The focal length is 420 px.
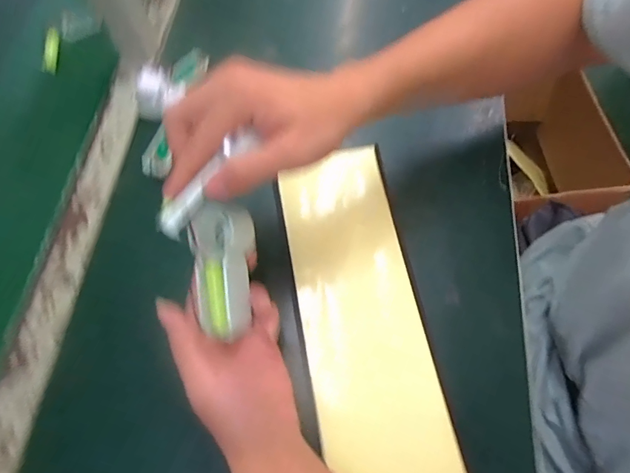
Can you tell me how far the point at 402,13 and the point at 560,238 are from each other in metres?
0.379

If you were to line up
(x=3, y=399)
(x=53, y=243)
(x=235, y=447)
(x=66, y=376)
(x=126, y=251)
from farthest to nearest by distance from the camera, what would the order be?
(x=126, y=251) → (x=66, y=376) → (x=53, y=243) → (x=3, y=399) → (x=235, y=447)

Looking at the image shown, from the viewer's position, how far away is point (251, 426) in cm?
28.4

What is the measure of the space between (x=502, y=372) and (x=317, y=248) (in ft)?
0.630

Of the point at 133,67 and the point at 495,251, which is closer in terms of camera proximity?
the point at 495,251

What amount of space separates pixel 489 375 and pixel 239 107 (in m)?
0.289

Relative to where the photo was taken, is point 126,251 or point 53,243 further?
point 126,251

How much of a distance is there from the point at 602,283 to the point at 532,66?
183 mm

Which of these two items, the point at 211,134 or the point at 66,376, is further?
the point at 66,376

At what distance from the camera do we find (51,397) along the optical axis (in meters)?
0.442

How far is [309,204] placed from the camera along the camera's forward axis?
0.415 m

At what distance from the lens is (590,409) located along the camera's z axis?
35.5 centimetres

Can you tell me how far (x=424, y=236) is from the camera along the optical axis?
403 mm

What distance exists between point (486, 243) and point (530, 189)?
29.97 inches

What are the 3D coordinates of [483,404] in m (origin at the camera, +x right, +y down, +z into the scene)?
(0.137, 0.136, 0.345)

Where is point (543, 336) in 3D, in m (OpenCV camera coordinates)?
(0.231, 0.101, 0.430)

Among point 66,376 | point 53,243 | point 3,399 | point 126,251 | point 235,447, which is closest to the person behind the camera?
point 235,447

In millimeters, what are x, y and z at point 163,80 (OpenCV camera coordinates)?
(-163, -167, 456)

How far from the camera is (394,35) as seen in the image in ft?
2.068

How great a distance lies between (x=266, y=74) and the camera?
281 millimetres

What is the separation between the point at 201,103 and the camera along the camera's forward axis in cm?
27.8

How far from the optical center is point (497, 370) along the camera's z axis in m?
0.354

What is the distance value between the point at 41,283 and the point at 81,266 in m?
0.039
